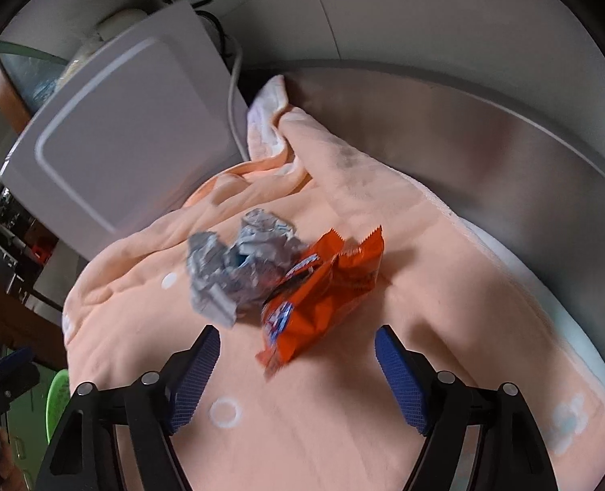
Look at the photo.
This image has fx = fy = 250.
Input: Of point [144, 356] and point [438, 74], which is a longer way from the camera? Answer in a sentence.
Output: In terms of distance to the camera, between point [144, 356] and point [438, 74] the larger belongs to point [144, 356].
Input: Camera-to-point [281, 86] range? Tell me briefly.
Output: The depth at point [281, 86] is 23.9 cm.
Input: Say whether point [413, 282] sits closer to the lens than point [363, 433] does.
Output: No.
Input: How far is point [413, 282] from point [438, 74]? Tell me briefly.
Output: The Euclidean distance from point [413, 282] to point [438, 74] measures 14.5 cm.
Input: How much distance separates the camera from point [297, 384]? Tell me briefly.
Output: Looking through the camera, point [297, 384] is about 14.7 cm away.
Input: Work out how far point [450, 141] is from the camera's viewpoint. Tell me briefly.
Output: Point [450, 141] is at a depth of 13.4 cm.
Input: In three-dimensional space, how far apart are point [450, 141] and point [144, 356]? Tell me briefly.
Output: The distance separating point [450, 141] and point [144, 356] is roughly 31.9 cm.
